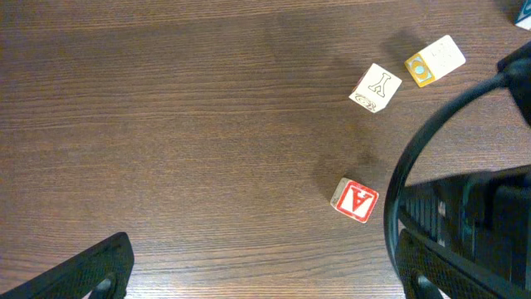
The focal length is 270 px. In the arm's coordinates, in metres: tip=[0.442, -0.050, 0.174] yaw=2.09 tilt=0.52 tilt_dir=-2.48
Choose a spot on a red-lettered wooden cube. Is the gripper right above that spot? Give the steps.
Red-lettered wooden cube: pixel (354, 198)
Going straight down, the gripper lands at: (279, 194)
Gap right in the image ≈ 0.067 m
Gap up in the image ≈ 0.001 m
Image right, in the arm's axes = (cos(yaw), sin(yaw)) = (cos(2.09), sin(2.09)) = (-0.496, 0.868)
Image up, in the arm's axes = (-sin(yaw), cos(yaw)) = (-0.868, -0.496)
Move = gap right · image right + gap up · image up = 0.067 · (-0.496, 0.868) + 0.001 · (-0.868, -0.496) = (-0.034, 0.058) m
Goal = tip + move = (0.442, -0.050) + (-0.034, 0.058) = (0.408, 0.008) m
Distance to move = √((-0.034)² + 0.058²) = 0.067 m
Lined up (within 0.02 m)? 0.067 ≥ 0.02, so no
